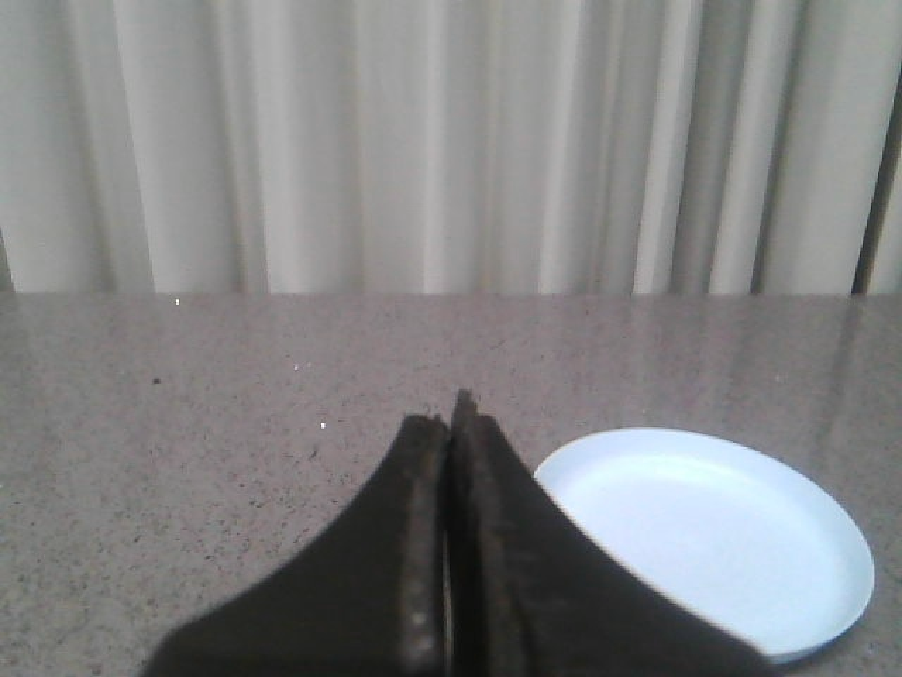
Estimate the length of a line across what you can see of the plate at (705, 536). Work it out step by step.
Physical size: about 18.6 cm
Opposite edges: (582, 438), (862, 616)
Apparent size = sqrt((862 - 582)^2 + (616 - 438)^2) = 332 px
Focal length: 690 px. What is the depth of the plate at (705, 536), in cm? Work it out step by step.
Depth = focal length * physical size / apparent size = 690 * 18.6 / 332 = 38.7 cm
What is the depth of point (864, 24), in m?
0.675
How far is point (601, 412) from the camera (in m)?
0.545
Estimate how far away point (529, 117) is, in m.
0.713
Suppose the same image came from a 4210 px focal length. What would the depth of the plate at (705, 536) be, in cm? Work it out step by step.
Depth = focal length * physical size / apparent size = 4210 * 18.6 / 332 = 235.9 cm
